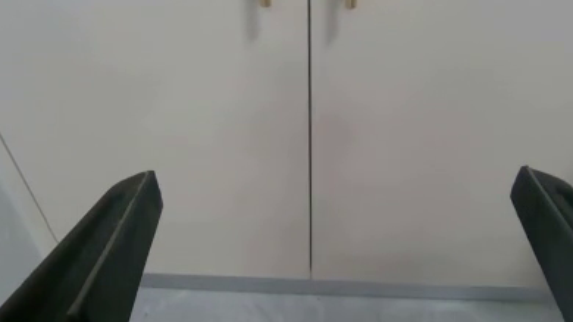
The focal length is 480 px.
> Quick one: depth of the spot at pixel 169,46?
516 millimetres
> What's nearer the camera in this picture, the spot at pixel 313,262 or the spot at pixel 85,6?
The spot at pixel 85,6
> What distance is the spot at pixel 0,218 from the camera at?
657 millimetres
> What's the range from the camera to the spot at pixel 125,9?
493 millimetres
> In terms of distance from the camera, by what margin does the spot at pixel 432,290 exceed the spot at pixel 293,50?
335 millimetres
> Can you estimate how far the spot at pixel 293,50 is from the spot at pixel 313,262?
359 millimetres
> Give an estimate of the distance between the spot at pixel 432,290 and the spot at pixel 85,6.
704 millimetres
